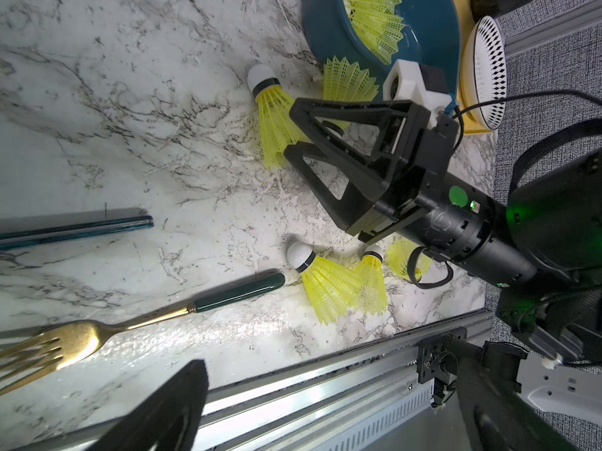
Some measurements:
Question: In image space from the wrist cam, does the gripper go up or down toward the pinched shuttlecock at <279, 132>? Tell me briefly.
Answer: Up, in its own frame.

Question: Would you say the dark handle at <264, 284> is less than 40 centimetres from the gripper's fingertips? Return a boolean.
Answer: true

Question: Check: the pinched shuttlecock at <279, 132> lies to the left of the end effector? Return a boolean.
Answer: true

Question: How much reach is still needed along the approach axis to get level with the pinched shuttlecock at <279, 132>? Tell me briefly.
Answer: 15.7 centimetres ahead.

